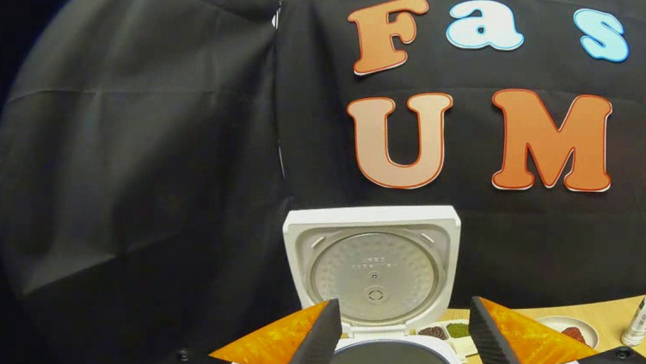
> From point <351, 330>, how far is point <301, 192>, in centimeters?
Around 67.8 cm, point to point.
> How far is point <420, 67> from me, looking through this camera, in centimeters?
The camera is 71.3 cm from point <420, 67>.
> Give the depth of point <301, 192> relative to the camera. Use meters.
About 1.025 m from the camera.
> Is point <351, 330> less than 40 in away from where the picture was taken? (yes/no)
yes
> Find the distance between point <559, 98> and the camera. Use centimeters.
About 49.1 cm.
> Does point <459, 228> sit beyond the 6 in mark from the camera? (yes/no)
yes
